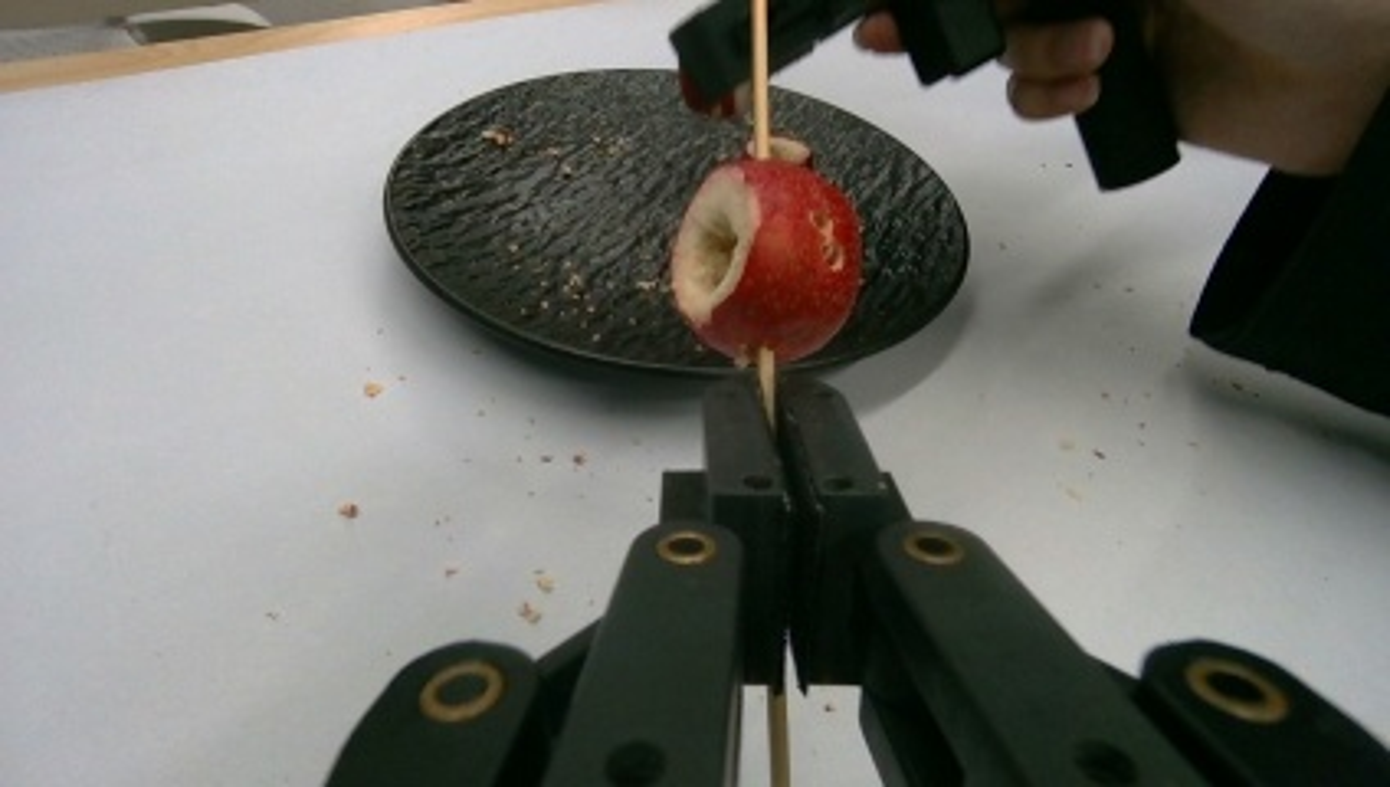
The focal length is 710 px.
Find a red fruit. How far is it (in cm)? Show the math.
Pixel: (768, 254)
Endpoints: (767, 162), (767, 345)
Size in the image = 345 - 162 = 183 px
Physical size ≈ 2.4 cm
Depth = focal length · physical size / size in the image = 710 · 2.4 / 183 = 9.3 cm
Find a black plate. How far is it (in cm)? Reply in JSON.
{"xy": [542, 181], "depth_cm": 27.5}
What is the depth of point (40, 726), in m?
0.136
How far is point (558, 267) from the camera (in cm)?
23.6
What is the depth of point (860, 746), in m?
0.148
